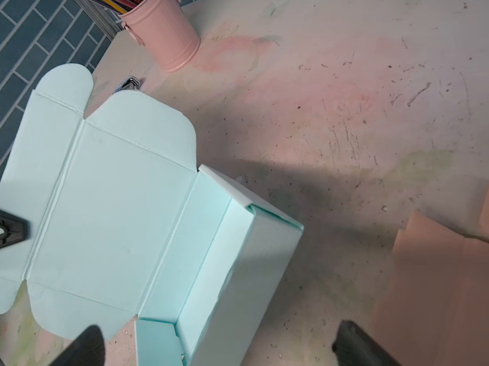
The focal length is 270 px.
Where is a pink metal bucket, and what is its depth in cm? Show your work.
Pixel: (157, 24)
Edge pixels: (145, 46), (182, 13)
Apparent size = √((182 - 145)² + (46 - 13)²) = 50 px
Actual size ≈ 8.1 cm
Depth = focal length · actual size / apparent size = 270 · 8.1 / 50 = 43.7 cm
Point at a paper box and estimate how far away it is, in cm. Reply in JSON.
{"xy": [152, 240], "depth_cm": 24.2}
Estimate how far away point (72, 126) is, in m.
0.216
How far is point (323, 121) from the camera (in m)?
0.291
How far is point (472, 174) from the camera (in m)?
0.202
